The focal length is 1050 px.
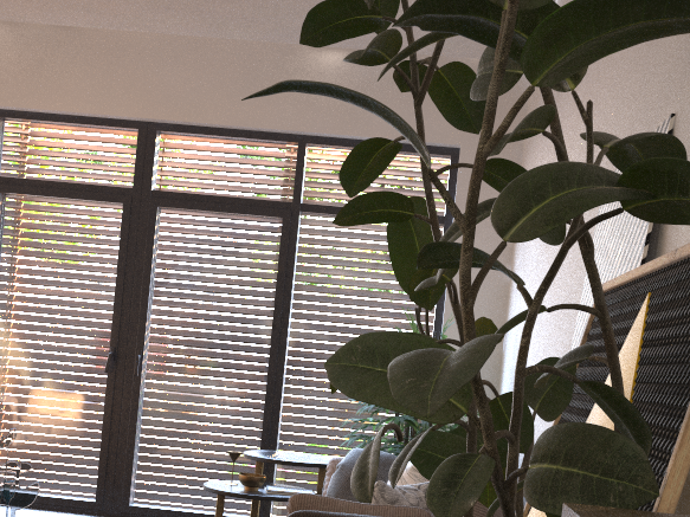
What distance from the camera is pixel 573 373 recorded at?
2092 mm

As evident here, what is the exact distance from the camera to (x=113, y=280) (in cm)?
781

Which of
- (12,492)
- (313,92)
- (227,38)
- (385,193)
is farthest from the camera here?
(227,38)

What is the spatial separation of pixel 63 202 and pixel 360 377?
712cm

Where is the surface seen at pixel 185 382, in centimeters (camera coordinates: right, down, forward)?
(-118, 92, 769)

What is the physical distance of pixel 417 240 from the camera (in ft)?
7.20

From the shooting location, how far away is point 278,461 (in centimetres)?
665

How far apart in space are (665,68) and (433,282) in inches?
66.6

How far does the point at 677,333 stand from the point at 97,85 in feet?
20.9

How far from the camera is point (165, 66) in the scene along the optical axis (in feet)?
25.5

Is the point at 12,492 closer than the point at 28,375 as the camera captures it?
Yes

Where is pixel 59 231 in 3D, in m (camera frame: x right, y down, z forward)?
(-2.12, -0.20, 7.87)

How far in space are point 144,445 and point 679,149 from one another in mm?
6760

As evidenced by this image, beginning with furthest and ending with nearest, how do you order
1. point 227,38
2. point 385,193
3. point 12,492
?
1. point 227,38
2. point 12,492
3. point 385,193

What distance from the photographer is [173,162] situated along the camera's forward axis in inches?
310

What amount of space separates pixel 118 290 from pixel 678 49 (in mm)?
5533

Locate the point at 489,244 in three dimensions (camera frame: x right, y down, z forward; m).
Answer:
(1.02, -0.09, 7.48)

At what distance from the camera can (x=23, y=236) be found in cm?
789

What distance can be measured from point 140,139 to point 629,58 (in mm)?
4876

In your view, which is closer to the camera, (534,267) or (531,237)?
(531,237)

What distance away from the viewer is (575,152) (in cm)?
471

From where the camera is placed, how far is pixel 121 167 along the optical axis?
25.9 feet
